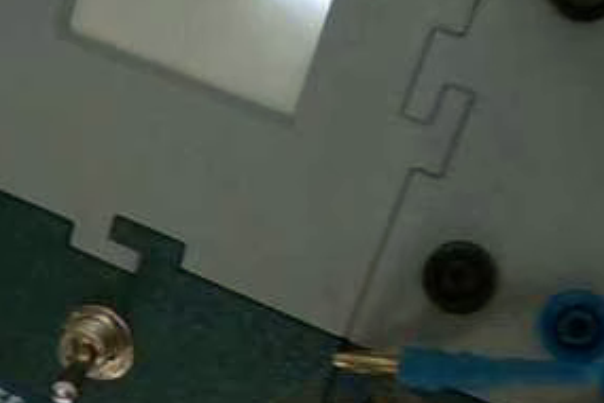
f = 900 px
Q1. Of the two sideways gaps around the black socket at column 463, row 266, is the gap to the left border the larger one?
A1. Yes.

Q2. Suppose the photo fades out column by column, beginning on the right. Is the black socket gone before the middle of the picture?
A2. Yes.

